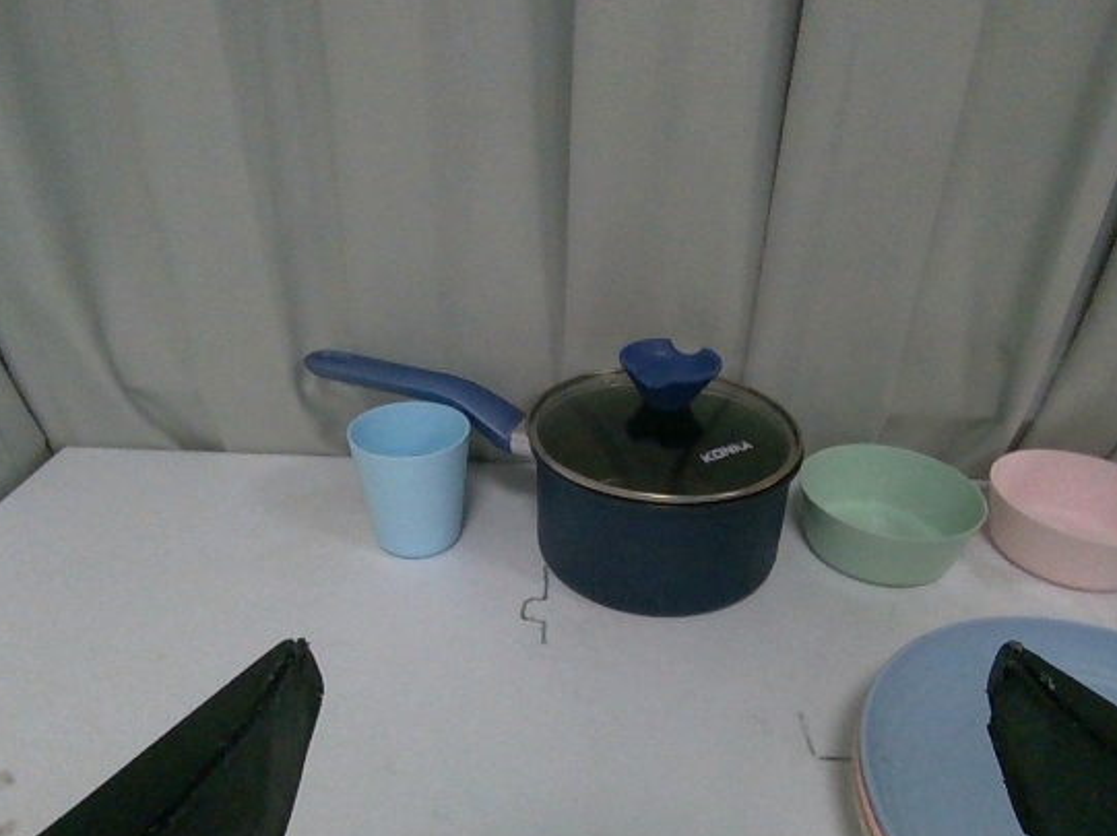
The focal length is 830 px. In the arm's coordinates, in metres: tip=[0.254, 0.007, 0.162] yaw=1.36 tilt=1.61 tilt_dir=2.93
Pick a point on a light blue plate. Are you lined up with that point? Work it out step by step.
Light blue plate: at (907, 725)
Spot straight below the gripper: below the image
Gap right in the image ≈ 0.174 m
Gap up in the image ≈ 0.222 m
Image right, in the arm's axes = (cos(yaw), sin(yaw)) = (cos(1.36), sin(1.36)) = (0.209, 0.978)
Image up, in the arm's axes = (-sin(yaw), cos(yaw)) = (-0.978, 0.209)
Move = gap right * image right + gap up * image up = 0.174 * (0.209, 0.978) + 0.222 * (-0.978, 0.209) = (-0.181, 0.217) m
Target = tip + move = (0.254, 0.007) + (-0.181, 0.217) = (0.073, 0.224) m
Length of the move = sqrt((-0.181)^2 + 0.217^2) = 0.283 m
Lined up (within 0.02 m)? 0.283 >= 0.02, so no
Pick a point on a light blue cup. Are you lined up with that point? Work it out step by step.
Light blue cup: at (403, 515)
Spot straight below the gripper: below the image
Gap right in the image ≈ -0.099 m
Gap up in the image ≈ 0.375 m
Image right, in the arm's axes = (cos(yaw), sin(yaw)) = (cos(1.36), sin(1.36)) = (0.209, 0.978)
Image up, in the arm's axes = (-sin(yaw), cos(yaw)) = (-0.978, 0.209)
Move = gap right * image right + gap up * image up = -0.099 * (0.209, 0.978) + 0.375 * (-0.978, 0.209) = (-0.387, -0.018) m
Target = tip + move = (0.254, 0.007) + (-0.387, -0.018) = (-0.133, -0.011) m
Length of the move = sqrt((-0.387)^2 + (-0.018)^2) = 0.387 m
Lined up (within 0.02 m)? 0.387 >= 0.02, so no
